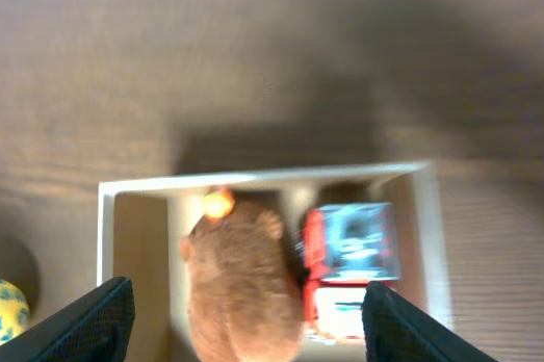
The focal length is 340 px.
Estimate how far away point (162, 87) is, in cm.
31.6
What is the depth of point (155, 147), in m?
0.311
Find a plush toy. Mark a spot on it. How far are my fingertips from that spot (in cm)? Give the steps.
Where the fingertips would meet: at (242, 307), depth: about 9.5 cm
Plush toy: at (244, 303), depth: about 21.2 cm
Forward = object depth - fingertip depth = 21.2 - 9.5 = 11.7 cm
Right of the fingertips: about 0.1 cm
Down from the fingertips: about 4.0 cm
Distance = sqrt(forward^2 + right^2 + down^2) = sqrt(11.7^2 + 0.1^2 + 4.0^2) = 12.4 cm
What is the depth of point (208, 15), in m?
0.316
